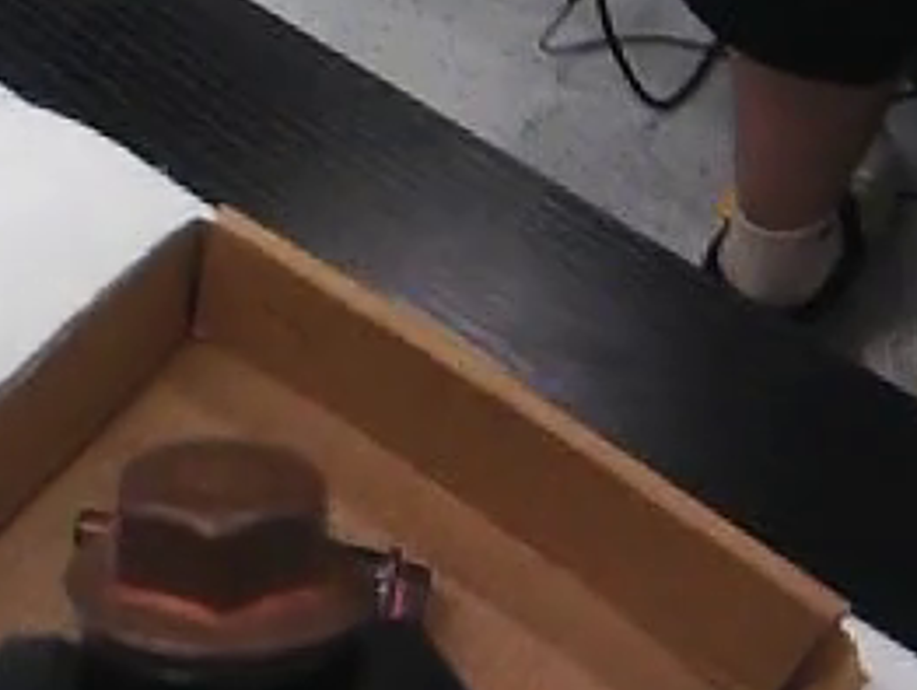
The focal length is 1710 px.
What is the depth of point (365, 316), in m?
0.349
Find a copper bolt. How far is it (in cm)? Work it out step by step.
Pixel: (218, 562)
Edges: (78, 548), (337, 548)
Span in the image = 337 - 78 = 259 px
Physical span ≈ 1.7 cm
Distance from the camera = focal length * physical span / span in the image = 1710 * 1.7 / 259 = 11.2 cm
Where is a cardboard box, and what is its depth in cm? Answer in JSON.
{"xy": [663, 667], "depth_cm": 34.4}
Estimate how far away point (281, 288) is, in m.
0.358
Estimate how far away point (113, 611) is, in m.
0.107
